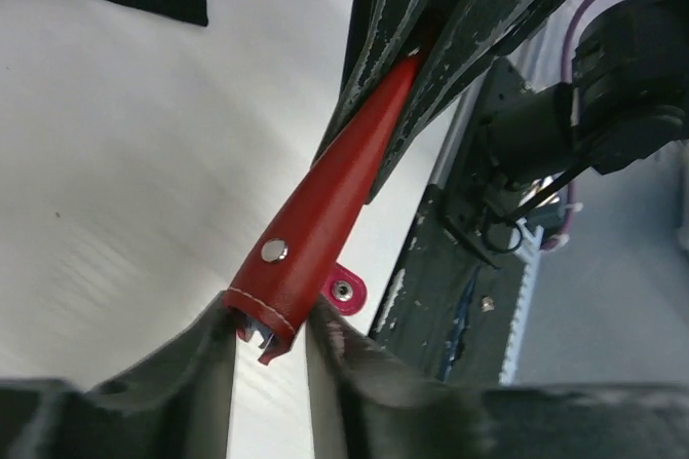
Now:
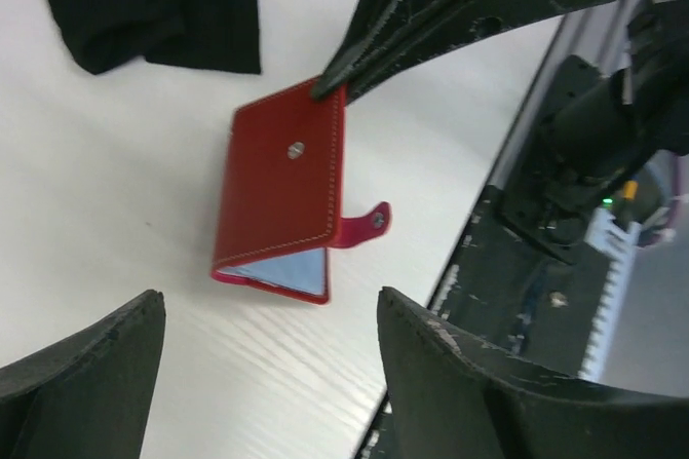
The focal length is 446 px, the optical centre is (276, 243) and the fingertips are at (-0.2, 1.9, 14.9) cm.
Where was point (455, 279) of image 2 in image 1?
[402, 284]
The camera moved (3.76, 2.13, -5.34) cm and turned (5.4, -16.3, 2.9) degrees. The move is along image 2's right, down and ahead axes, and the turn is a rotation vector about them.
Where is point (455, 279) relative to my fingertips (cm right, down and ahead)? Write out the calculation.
Match in image 1: (402, 284)
Lens distortion: small
Without the rotation = (402, 284) rotated by (-5.4, 16.3, -2.9) degrees = (562, 325)
Parallax in x = 562 − 455 = 107 px
Pixels from centre = 562 − 276 = 286 px
Depth = (focal length × move right − pixels from centre × move ahead) ÷ parallax = (446 × 3.76 − 286 × (-5.34)) ÷ 107 = (1676.96 − (-1527.24)) ÷ 107 = 3204.2 ÷ 107 = 29.9 cm
Right of the camera = (x − centre x) × depth ÷ focal length = (455 − 276) × 29.9 ÷ 446 = 12.0 cm
Down from the camera = (y − centre y) × depth ÷ focal length = (279 − 243) × 29.9 ÷ 446 = 2.4 cm
From the fingertips = (right, down, depth) − fingertips = (12.0, 2.4, 29.9) − (-0.2, 1.9, 14.9) = (12.2, 0.5, 15.0) cm
Between the fingers? no
